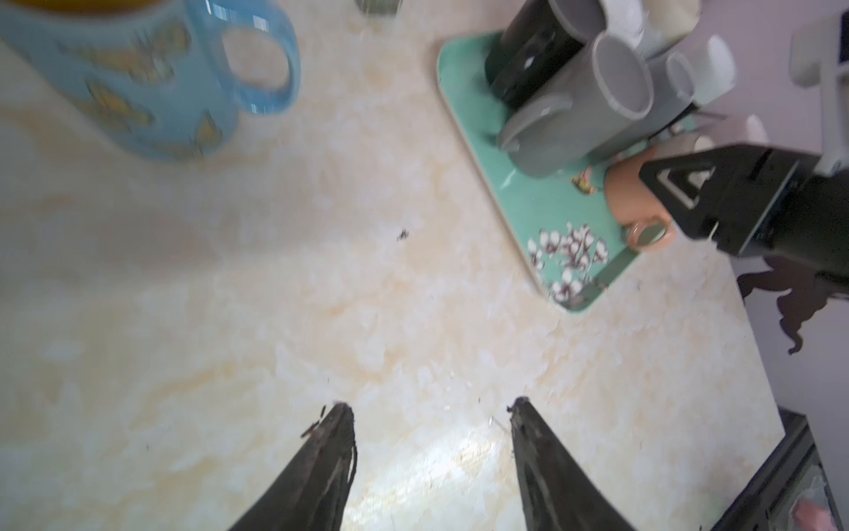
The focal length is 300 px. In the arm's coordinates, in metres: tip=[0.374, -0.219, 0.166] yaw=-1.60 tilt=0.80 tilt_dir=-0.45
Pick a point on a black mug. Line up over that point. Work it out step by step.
Black mug: at (552, 26)
Going straight down, the gripper lands at: (349, 369)
Offset right in the picture: about 0.146 m
Offset up in the picture: about 0.273 m
Picture right, in the arm's axes = (cos(yaw), sin(yaw)) = (cos(-1.60), sin(-1.60)) = (-0.029, -1.000)
Picture up, in the arm's axes = (-sin(yaw), cos(yaw)) = (1.000, -0.029)
Move = offset right * picture right + offset up * picture up = 0.146 * (-0.029, -1.000) + 0.273 * (1.000, -0.029) = (0.269, -0.154) m
Goal = tip + move = (0.374, -0.219) + (0.269, -0.154) = (0.643, -0.373) m
Length of the move = sqrt(0.269^2 + (-0.154)^2) = 0.310 m
Already lined up (within 0.02 m)? 0.310 >= 0.02, so no
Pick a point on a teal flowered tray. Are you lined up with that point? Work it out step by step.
Teal flowered tray: at (564, 227)
Going straight down, the gripper lands at: (349, 369)
Offset right in the picture: about 0.240 m
Offset up in the picture: about 0.138 m
Picture right, in the arm's axes = (cos(yaw), sin(yaw)) = (cos(-1.60), sin(-1.60)) = (-0.029, -1.000)
Picture up, in the arm's axes = (-sin(yaw), cos(yaw)) = (1.000, -0.029)
Move = offset right * picture right + offset up * picture up = 0.240 * (-0.029, -1.000) + 0.138 * (1.000, -0.029) = (0.131, -0.244) m
Goal = tip + move = (0.374, -0.219) + (0.131, -0.244) = (0.505, -0.463) m
Length of the move = sqrt(0.131^2 + (-0.244)^2) = 0.277 m
Lined up (within 0.02 m)? 0.277 >= 0.02, so no
